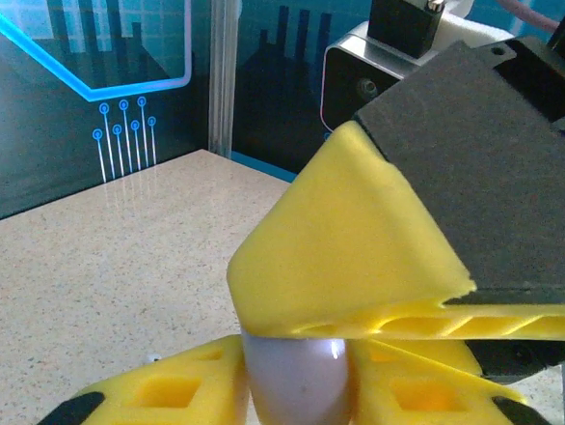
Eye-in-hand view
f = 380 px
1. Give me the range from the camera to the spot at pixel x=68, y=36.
532 mm
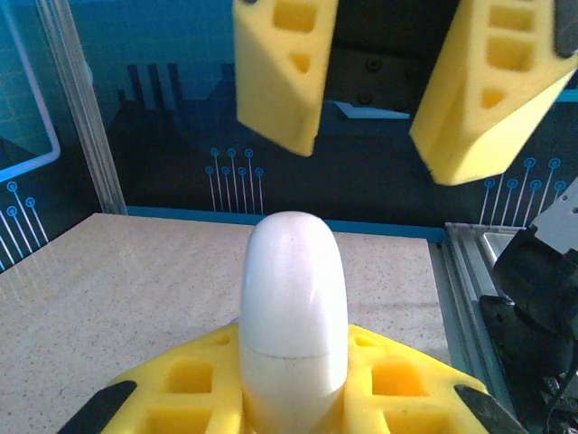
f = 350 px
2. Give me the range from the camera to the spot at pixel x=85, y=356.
425 mm
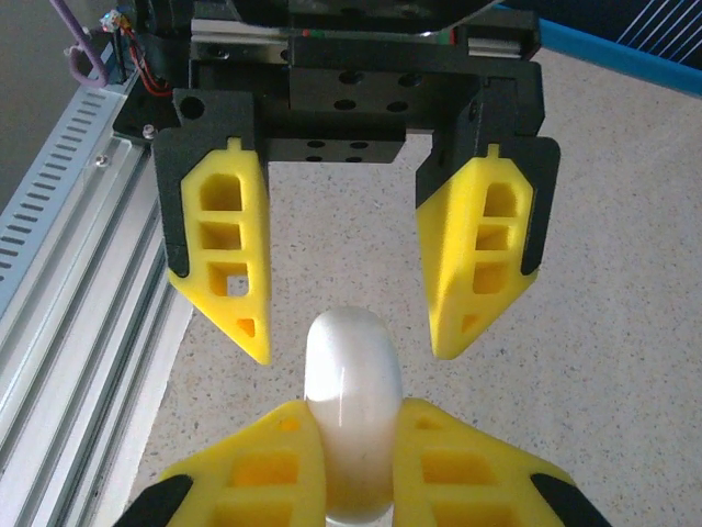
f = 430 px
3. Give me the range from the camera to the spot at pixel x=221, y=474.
65 mm
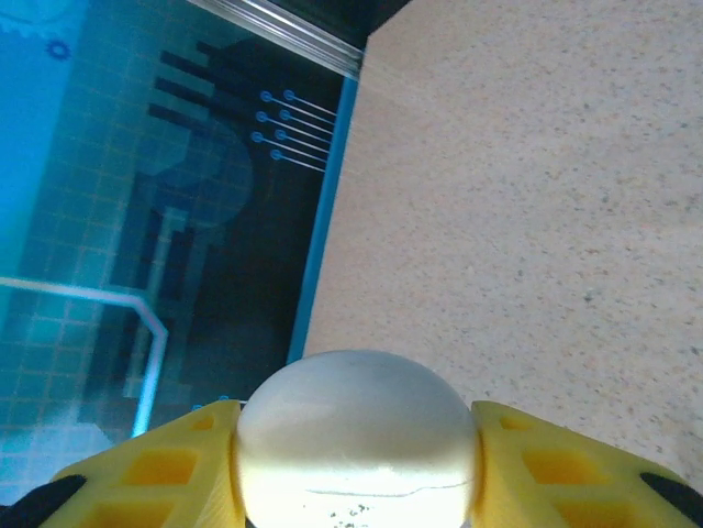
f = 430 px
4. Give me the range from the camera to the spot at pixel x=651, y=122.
293 mm
